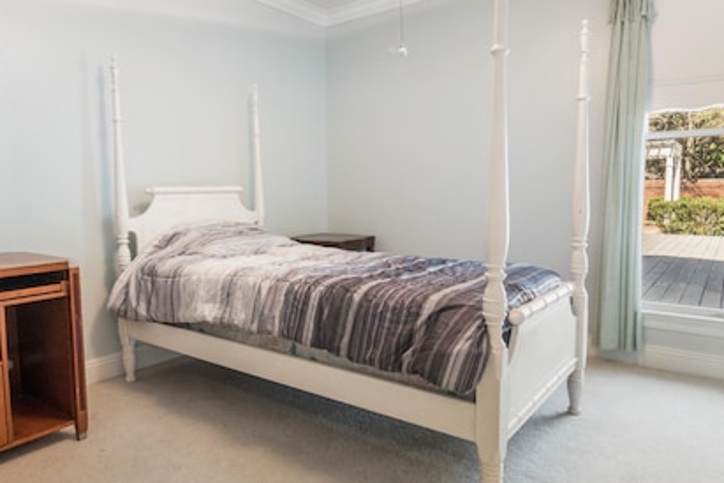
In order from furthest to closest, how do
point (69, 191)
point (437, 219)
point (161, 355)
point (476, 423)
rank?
point (437, 219), point (161, 355), point (69, 191), point (476, 423)

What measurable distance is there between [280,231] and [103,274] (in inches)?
59.2

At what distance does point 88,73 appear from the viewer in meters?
2.75

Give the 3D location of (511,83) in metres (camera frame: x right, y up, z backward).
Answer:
(1.02, 1.09, -3.53)

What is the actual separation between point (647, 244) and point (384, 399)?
2.39 meters

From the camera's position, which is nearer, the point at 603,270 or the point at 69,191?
the point at 69,191

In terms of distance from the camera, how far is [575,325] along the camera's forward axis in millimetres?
2504

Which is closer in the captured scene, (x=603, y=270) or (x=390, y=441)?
(x=390, y=441)

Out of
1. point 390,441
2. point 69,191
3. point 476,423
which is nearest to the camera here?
point 476,423

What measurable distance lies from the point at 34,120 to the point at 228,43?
1.51 m

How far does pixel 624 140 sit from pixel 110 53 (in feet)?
10.2

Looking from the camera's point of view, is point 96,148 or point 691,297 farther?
point 691,297

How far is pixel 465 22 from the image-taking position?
369 cm

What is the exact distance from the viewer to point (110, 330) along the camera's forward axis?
2.96m

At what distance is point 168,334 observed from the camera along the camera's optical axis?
2.66 meters

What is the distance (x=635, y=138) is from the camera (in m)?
3.12

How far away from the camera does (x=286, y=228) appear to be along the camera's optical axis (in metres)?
4.13

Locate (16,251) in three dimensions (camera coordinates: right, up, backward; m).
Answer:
(-1.80, -0.05, -2.48)

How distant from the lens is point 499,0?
1564mm

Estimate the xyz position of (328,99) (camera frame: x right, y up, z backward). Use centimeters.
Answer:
(-31, 127, -445)

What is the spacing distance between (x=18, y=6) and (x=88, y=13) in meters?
0.37

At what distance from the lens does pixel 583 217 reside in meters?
2.52

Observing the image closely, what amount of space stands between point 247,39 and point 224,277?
2173 mm
